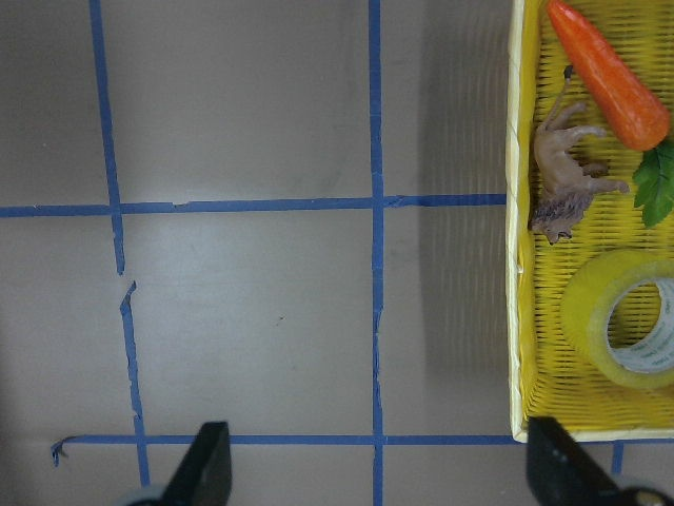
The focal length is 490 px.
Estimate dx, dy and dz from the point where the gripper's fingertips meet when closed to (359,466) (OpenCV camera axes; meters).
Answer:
(0.010, 0.158, 0.338)

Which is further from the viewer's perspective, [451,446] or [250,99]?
[451,446]

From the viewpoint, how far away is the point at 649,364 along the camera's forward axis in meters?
0.413

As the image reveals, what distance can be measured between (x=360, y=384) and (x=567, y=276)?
217 mm

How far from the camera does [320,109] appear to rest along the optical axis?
43.0 cm

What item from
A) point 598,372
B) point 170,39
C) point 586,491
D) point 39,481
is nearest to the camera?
point 586,491

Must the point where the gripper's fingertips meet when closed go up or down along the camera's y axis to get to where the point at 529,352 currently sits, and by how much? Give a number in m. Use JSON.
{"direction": "down", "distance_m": 0.026}

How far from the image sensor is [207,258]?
463 millimetres

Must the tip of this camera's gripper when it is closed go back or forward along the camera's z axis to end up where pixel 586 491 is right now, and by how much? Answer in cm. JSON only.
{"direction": "back", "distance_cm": 4.9}

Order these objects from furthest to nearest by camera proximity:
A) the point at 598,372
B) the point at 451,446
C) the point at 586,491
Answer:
the point at 451,446
the point at 598,372
the point at 586,491

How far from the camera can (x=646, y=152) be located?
1.340 feet

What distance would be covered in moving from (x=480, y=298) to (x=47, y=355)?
0.432 meters

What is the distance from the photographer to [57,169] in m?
0.454

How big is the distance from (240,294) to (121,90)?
0.699 feet

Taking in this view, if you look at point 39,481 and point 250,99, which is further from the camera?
point 39,481

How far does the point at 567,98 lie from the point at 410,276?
202 mm

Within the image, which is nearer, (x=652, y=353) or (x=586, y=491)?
(x=586, y=491)

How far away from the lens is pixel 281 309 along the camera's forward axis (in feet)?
1.540

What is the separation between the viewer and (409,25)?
0.413m

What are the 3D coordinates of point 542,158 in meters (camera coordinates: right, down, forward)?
(0.167, -0.078, 0.398)

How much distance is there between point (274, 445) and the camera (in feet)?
1.638

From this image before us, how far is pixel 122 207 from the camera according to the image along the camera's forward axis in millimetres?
457

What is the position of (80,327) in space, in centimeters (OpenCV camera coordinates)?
(-25.6, 7.2, 48.4)

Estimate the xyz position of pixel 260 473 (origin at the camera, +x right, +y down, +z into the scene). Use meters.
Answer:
(-0.080, 0.227, 0.507)

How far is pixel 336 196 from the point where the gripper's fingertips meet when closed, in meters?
0.306

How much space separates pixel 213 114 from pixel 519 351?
0.330 metres

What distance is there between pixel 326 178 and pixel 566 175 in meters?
0.200
